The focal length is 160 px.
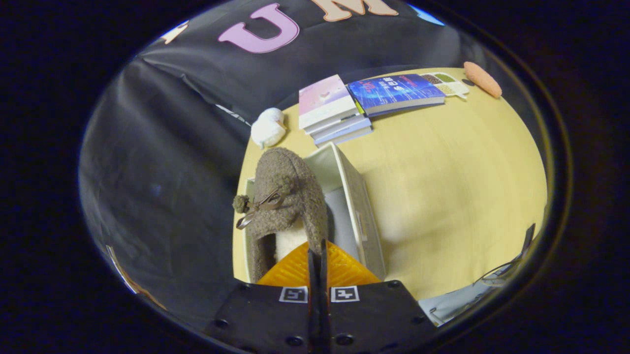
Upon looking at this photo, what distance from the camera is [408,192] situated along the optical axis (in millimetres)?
307

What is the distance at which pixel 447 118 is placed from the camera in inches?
11.79

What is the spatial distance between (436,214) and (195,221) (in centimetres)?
78.5

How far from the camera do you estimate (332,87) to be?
412mm

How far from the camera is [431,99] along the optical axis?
30.4 centimetres

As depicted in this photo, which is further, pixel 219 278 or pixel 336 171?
pixel 219 278

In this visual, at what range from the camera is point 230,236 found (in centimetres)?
62.8

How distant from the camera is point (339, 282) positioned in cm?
8.0

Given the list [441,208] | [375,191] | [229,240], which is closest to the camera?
[441,208]

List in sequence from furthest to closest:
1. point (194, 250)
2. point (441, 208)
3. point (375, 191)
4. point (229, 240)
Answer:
1. point (229, 240)
2. point (194, 250)
3. point (375, 191)
4. point (441, 208)

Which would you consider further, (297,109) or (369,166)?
(297,109)

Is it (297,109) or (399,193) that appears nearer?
(399,193)

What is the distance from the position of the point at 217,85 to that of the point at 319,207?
872mm

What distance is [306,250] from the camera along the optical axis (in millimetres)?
123

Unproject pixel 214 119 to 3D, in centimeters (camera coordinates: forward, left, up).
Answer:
(62.3, 51.8, 36.8)

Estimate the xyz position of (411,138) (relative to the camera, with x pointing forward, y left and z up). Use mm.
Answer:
(340, -231, 127)

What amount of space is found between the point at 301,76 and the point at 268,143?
1.399 ft

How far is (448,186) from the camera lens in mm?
263

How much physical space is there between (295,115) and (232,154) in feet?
1.262

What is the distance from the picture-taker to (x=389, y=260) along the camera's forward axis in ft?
0.897

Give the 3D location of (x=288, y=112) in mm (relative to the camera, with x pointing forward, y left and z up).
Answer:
(625, 127, 348)

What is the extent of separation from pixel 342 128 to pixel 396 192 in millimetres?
229

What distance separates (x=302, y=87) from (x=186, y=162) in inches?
26.20
